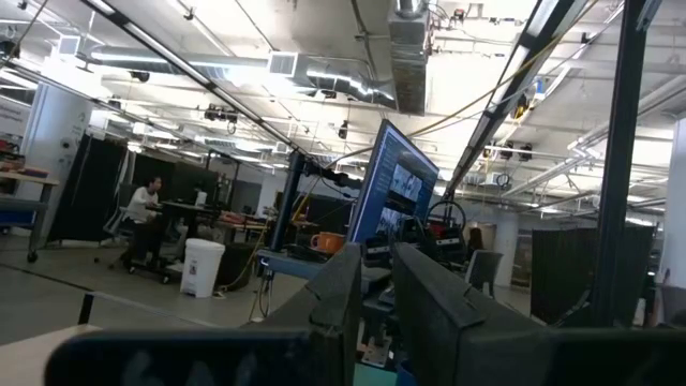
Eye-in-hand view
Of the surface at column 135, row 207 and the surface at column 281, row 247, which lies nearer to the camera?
the surface at column 281, row 247
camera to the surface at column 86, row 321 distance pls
0.36 meters
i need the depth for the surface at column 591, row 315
0.66 meters
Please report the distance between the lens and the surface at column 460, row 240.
0.63 meters
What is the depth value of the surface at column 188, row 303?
3.63 meters
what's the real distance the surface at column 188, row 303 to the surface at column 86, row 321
3.68 meters
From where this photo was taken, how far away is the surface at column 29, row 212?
4.24 meters
